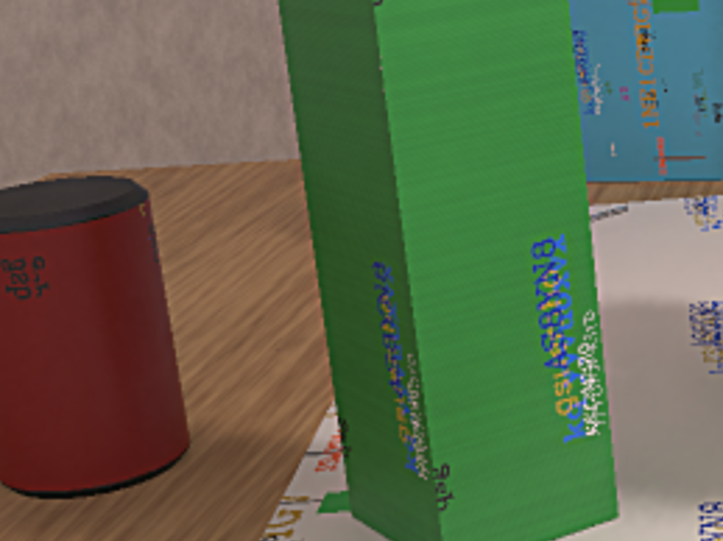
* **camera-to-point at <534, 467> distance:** 60.1 cm
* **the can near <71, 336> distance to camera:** 69.6 cm
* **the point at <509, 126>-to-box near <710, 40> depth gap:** 50.0 cm
